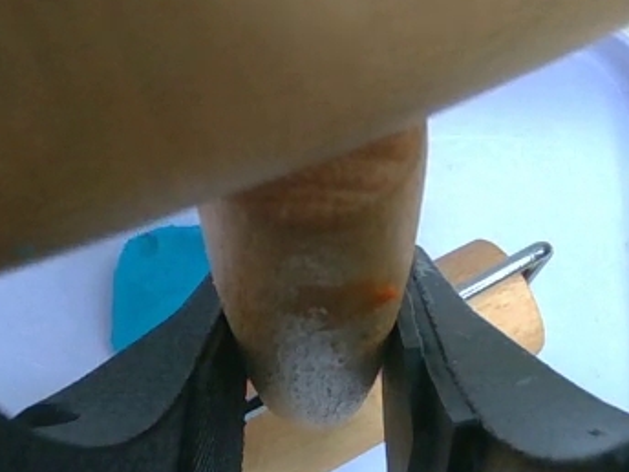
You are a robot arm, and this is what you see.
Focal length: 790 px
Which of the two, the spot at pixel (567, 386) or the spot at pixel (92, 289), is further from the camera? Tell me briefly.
That's the spot at pixel (92, 289).
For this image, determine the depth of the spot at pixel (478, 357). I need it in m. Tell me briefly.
0.097 meters or so.
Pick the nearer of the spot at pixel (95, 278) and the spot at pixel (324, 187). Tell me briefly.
The spot at pixel (324, 187) is in front.
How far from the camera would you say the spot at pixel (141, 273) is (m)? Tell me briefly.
Around 0.231 meters.
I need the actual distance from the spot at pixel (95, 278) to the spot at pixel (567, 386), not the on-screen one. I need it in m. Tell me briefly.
About 0.183 meters apart.
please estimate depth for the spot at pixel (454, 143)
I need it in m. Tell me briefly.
Roughly 0.263 meters.
